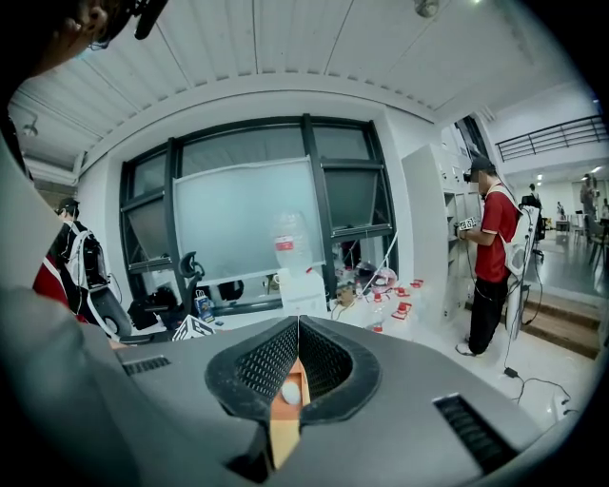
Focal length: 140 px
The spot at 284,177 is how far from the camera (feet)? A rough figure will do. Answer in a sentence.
The estimated depth of the spot at 284,177 from the camera is 5 feet.
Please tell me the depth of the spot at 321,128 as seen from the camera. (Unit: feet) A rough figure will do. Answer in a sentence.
From where the picture was taken, the spot at 321,128 is about 5 feet away.
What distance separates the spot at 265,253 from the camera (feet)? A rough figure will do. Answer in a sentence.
The spot at 265,253 has a depth from the camera of 5 feet.
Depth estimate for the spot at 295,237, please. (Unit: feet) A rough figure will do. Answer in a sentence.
The spot at 295,237 has a depth from the camera of 3 feet.
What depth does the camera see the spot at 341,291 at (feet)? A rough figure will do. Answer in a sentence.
Seen from the camera, the spot at 341,291 lies at a depth of 5 feet.
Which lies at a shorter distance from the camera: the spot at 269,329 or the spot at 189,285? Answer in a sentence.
Comparing how far the spot at 269,329 and the spot at 189,285 are from the camera, the nearer is the spot at 269,329.
